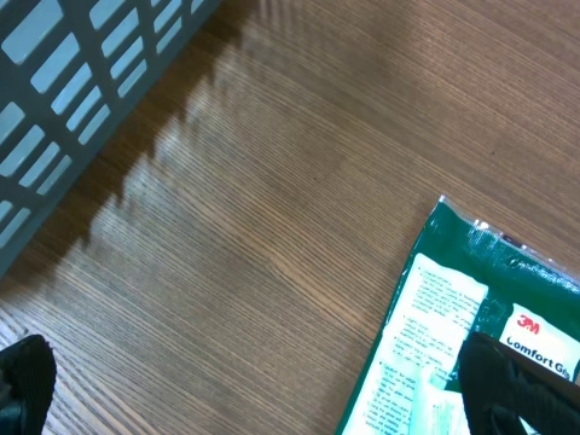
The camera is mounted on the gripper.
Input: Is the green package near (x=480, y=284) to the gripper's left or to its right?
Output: Right
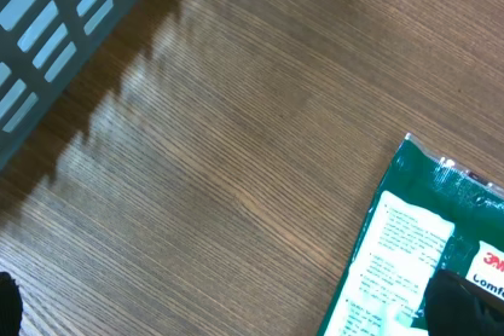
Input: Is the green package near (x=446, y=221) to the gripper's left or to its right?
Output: Right
